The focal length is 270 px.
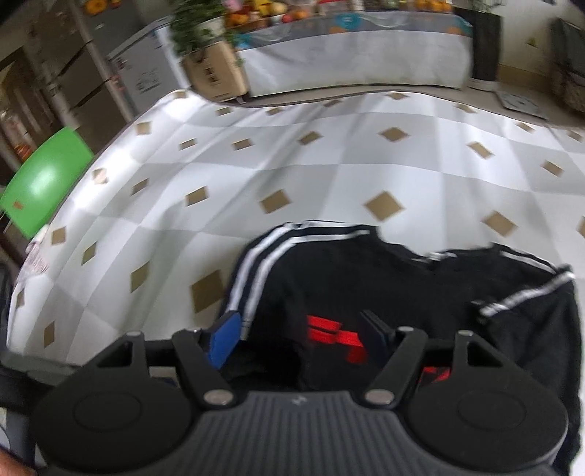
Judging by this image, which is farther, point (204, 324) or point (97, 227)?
point (97, 227)

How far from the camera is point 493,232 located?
0.290m

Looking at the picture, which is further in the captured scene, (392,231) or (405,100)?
(405,100)

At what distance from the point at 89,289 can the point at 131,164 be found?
376mm

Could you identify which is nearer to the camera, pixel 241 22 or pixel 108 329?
pixel 108 329

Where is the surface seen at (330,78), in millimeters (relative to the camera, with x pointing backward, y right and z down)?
(-1231, 167, -926)

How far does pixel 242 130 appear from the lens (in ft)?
2.094

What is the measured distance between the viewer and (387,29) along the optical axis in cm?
92.5

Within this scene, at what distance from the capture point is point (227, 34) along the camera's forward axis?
110.3 centimetres

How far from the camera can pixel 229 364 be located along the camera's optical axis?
0.222 m

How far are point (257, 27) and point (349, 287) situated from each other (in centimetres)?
156.0

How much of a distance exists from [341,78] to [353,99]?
82.7 centimetres

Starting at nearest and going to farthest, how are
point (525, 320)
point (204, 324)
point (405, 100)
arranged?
point (525, 320) → point (204, 324) → point (405, 100)

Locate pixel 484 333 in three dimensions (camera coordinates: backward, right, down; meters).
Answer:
(-0.185, 0.157, 0.068)

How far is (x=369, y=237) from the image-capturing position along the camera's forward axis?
0.990 ft

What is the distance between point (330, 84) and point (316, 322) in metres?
1.416

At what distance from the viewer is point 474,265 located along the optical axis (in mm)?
237

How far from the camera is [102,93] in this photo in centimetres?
129.7

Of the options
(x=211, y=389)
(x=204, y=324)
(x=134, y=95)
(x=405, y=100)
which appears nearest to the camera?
(x=211, y=389)

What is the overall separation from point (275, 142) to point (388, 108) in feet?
0.865

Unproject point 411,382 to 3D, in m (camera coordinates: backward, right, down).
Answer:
(-0.064, 0.031, 0.035)

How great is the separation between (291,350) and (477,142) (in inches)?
19.33

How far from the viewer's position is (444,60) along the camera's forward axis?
0.949m
